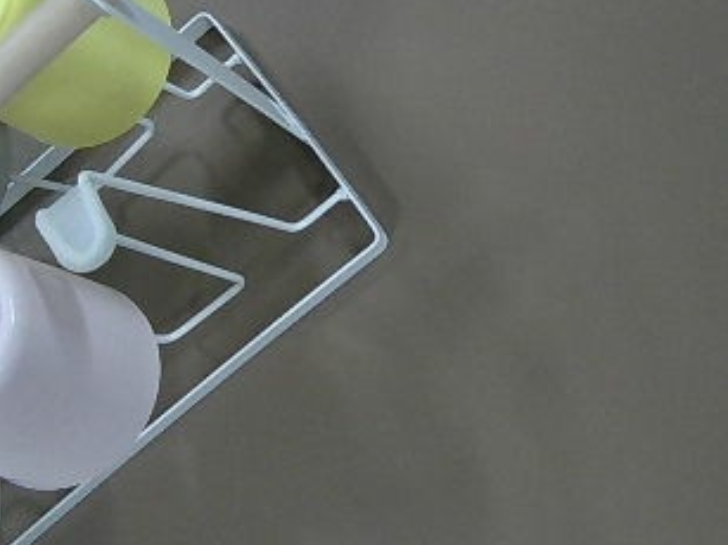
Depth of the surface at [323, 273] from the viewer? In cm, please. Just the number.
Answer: 45.7
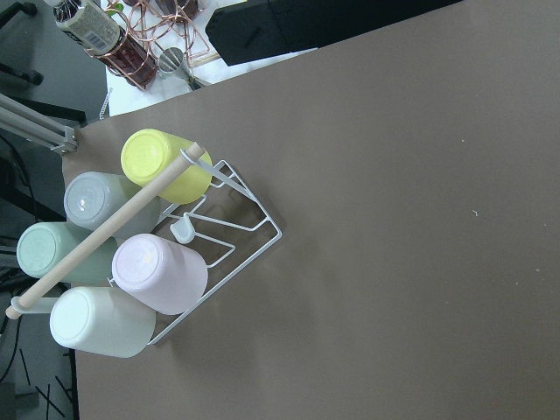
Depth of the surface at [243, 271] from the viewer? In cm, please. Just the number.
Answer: 51.5
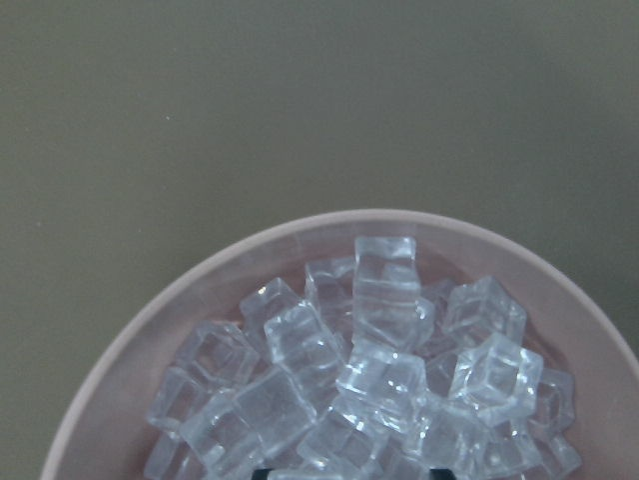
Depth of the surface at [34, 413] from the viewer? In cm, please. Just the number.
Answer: 21.4
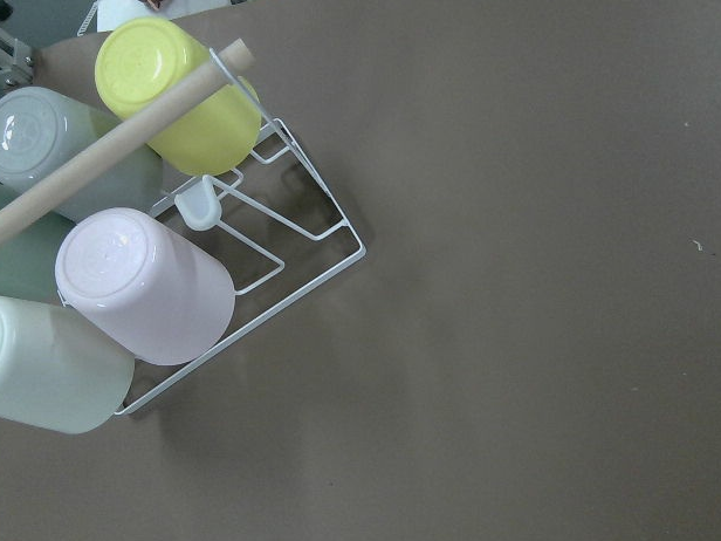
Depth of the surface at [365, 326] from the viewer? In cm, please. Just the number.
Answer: 39.5
